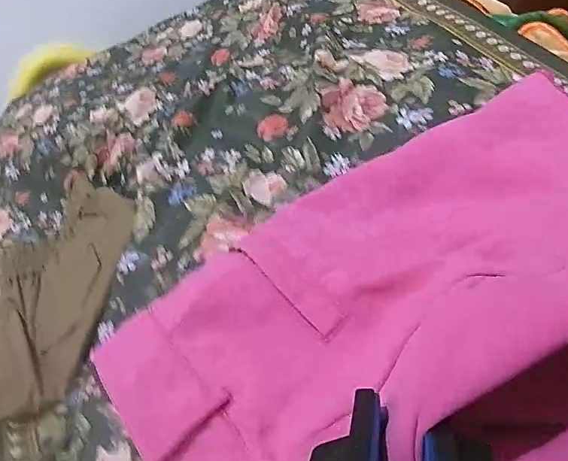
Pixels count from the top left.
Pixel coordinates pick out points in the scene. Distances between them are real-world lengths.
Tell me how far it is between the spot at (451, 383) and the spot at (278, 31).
533 mm
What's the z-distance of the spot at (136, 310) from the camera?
304 mm
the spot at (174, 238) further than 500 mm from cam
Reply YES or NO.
NO
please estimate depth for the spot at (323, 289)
188 mm
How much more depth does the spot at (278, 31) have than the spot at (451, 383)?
447 mm
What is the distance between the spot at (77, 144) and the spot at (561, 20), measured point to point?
613 mm
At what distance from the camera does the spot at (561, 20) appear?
423 mm
